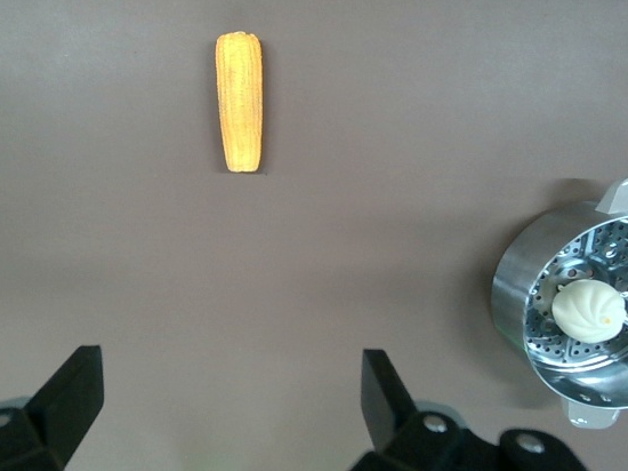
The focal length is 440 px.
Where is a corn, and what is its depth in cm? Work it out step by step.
Position in the image: (240, 102)
Edge pixels: (239, 31), (239, 172)
Size in pixels = 172 - 31 = 141 px
Physical size ~ 15.4 cm
Distance from the camera = focal length * physical size / size in pixels = 440 * 15.4 / 141 = 48.1 cm
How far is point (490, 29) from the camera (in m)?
0.510
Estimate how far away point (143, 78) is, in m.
0.522
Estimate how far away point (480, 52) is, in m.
0.515
